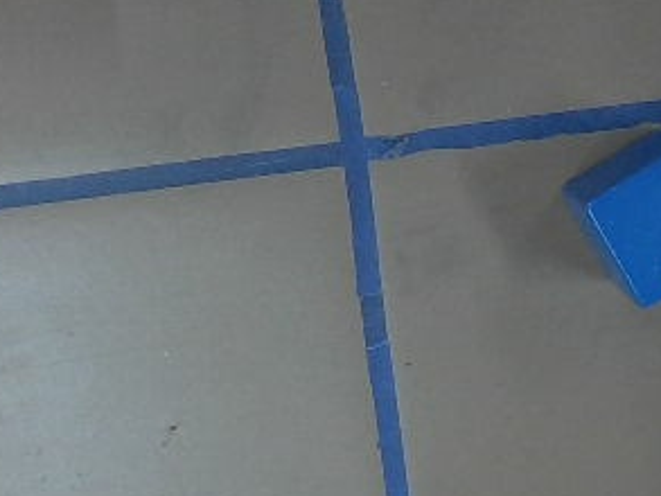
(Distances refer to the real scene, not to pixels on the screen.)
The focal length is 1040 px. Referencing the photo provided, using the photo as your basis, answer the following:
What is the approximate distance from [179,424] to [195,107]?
13.8cm

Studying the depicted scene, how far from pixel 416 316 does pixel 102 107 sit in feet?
0.52

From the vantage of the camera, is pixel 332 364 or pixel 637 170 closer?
pixel 637 170

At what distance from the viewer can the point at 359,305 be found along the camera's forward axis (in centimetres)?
45.0

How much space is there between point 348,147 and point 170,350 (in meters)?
0.12

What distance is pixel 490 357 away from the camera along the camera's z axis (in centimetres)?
45.2

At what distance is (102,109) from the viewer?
437mm

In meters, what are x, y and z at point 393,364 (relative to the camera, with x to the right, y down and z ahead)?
(0.028, 0.051, 0.454)

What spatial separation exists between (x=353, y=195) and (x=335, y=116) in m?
0.03

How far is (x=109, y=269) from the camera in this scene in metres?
0.45

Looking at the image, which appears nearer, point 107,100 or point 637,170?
point 637,170

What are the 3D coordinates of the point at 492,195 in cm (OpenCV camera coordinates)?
(6.9, -2.2, 43.9)

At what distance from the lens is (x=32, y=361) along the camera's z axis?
0.46 m

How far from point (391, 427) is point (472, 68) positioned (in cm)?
16.0

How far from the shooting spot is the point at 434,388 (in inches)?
17.94

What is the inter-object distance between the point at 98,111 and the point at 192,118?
0.04m

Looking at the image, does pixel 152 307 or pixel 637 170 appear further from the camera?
pixel 152 307

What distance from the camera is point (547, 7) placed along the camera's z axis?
42.5 cm

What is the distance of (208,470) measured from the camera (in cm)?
46.5

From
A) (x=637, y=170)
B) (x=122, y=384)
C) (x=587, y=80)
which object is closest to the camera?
(x=637, y=170)

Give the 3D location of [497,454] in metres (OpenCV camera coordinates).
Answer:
(0.075, 0.093, 0.460)

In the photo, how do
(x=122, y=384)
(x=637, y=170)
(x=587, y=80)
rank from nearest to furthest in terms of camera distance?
(x=637, y=170) → (x=587, y=80) → (x=122, y=384)

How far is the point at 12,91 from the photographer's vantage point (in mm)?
437
